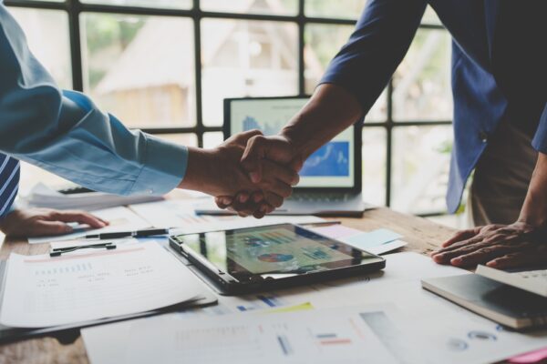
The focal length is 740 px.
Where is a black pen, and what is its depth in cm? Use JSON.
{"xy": [129, 234], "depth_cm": 116.0}
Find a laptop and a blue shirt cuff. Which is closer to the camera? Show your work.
Laptop: pixel (316, 171), depth: about 147.0 cm
Blue shirt cuff: pixel (160, 167), depth: about 110.5 cm
Compare the depths: 110.5 < 147.0
Closer: blue shirt cuff
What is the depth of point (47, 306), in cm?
86.3
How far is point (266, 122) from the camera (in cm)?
150.2
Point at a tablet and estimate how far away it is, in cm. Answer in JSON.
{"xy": [272, 257], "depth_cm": 99.4}
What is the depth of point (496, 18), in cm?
121.1
